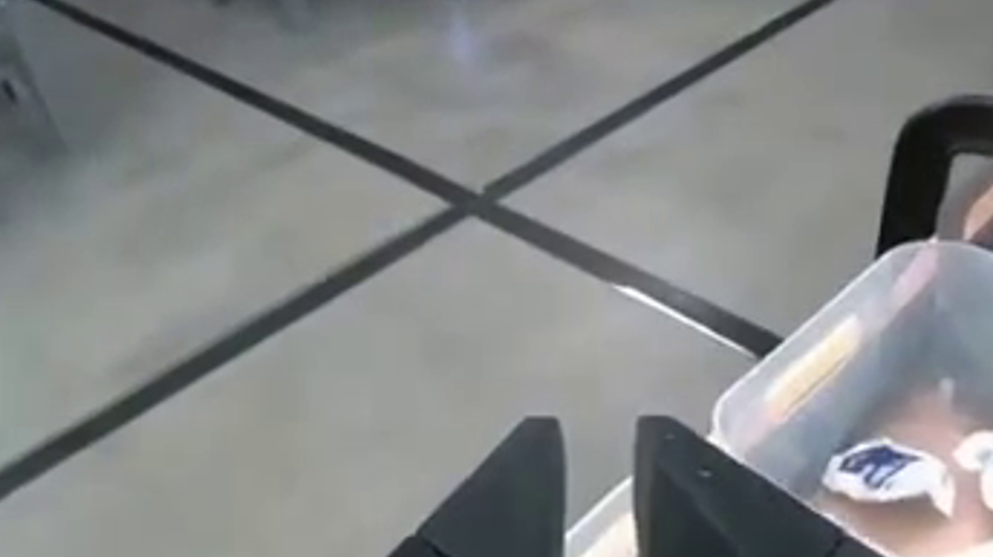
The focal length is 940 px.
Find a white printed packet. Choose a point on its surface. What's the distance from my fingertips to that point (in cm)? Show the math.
Where the fingertips would meet: at (603, 467), depth ≈ 11.0 cm
White printed packet: at (878, 471), depth ≈ 34.9 cm
Ahead = object depth - fingertip depth = 34.9 - 11.0 = 23.9 cm
Right of the fingertips ≈ 12.5 cm
Down from the fingertips ≈ 4.4 cm
Distance = √(ahead² + right² + down²) = √(23.9² + 12.5² + 4.4²) = 27.3 cm
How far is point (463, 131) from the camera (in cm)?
255.6
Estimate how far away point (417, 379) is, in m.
1.793
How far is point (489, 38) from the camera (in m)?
3.043
